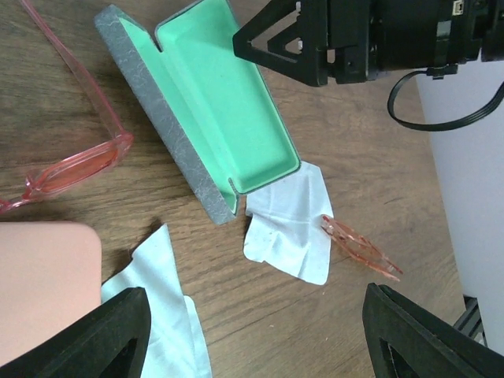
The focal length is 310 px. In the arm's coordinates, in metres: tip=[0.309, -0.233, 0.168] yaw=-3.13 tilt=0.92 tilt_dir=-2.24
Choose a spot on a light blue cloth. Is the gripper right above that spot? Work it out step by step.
Light blue cloth: at (287, 228)
Where the gripper would land: (113, 283)
Error right in the picture ~ 0.173 m
Error up in the picture ~ 0.050 m
Picture right, in the arm's axes = (cos(yaw), sin(yaw)) = (cos(-3.13), sin(-3.13)) = (-1.000, -0.012)
Picture up, in the arm's axes = (-sin(yaw), cos(yaw)) = (0.012, -1.000)
Move = error right * picture right + error up * picture up = 0.173 * (-1.000, -0.012) + 0.050 * (0.012, -1.000) = (-0.172, -0.052) m
Goal = tip + move = (0.309, -0.233) + (-0.172, -0.052) = (0.137, -0.285) m
Distance to move = sqrt((-0.172)**2 + (-0.052)**2) = 0.180 m
Lined up (within 0.02 m)? 0.180 >= 0.02, so no
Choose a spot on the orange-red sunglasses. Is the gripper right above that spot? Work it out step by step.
Orange-red sunglasses: at (358, 248)
Where the gripper would land: (113, 283)
Error right in the picture ~ 0.301 m
Error up in the picture ~ 0.033 m
Picture right, in the arm's axes = (cos(yaw), sin(yaw)) = (cos(-3.13), sin(-3.13)) = (-1.000, -0.012)
Picture up, in the arm's axes = (-sin(yaw), cos(yaw)) = (0.012, -1.000)
Move = error right * picture right + error up * picture up = 0.301 * (-1.000, -0.012) + 0.033 * (0.012, -1.000) = (-0.301, -0.037) m
Goal = tip + move = (0.309, -0.233) + (-0.301, -0.037) = (0.008, -0.270) m
Distance to move = sqrt((-0.301)**2 + (-0.037)**2) = 0.303 m
Lined up (within 0.02 m)? 0.303 >= 0.02, so no
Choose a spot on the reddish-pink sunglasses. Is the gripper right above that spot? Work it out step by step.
Reddish-pink sunglasses: at (79, 161)
Where the gripper would land: (113, 283)
Error right in the picture ~ -0.035 m
Error up in the picture ~ 0.071 m
Picture right, in the arm's axes = (cos(yaw), sin(yaw)) = (cos(-3.13), sin(-3.13)) = (-1.000, -0.012)
Picture up, in the arm's axes = (-sin(yaw), cos(yaw)) = (0.012, -1.000)
Move = error right * picture right + error up * picture up = -0.035 * (-1.000, -0.012) + 0.071 * (0.012, -1.000) = (0.036, -0.071) m
Goal = tip + move = (0.309, -0.233) + (0.036, -0.071) = (0.345, -0.304) m
Distance to move = sqrt(0.036**2 + (-0.071)**2) = 0.080 m
Lined up (within 0.02 m)? 0.080 >= 0.02, so no
